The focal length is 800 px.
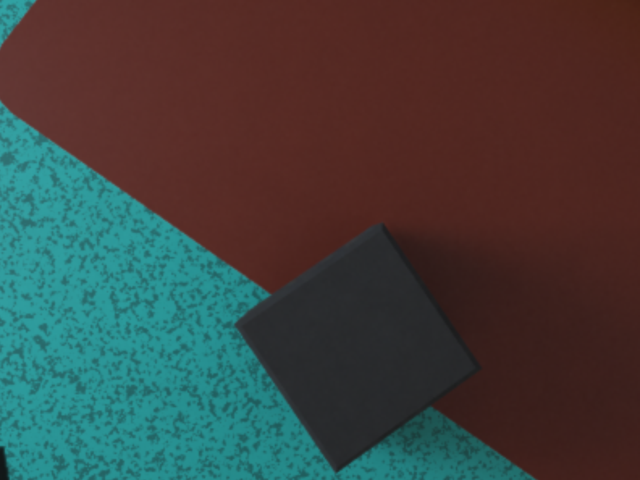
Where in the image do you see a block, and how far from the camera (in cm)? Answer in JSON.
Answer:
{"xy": [357, 346], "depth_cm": 20.4}

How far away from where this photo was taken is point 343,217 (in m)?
0.250

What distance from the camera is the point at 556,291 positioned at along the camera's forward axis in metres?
0.250

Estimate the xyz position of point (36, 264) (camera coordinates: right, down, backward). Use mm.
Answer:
(-85, 7, -251)

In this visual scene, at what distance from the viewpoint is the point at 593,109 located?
0.821ft

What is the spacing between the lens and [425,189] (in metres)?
0.250

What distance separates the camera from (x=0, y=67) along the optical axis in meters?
0.250

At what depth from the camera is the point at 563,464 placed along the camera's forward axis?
0.819 feet

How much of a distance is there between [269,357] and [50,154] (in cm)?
10.0

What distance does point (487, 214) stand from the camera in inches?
9.84

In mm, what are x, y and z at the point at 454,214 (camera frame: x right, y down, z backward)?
(43, -8, -250)

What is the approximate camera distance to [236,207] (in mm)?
250
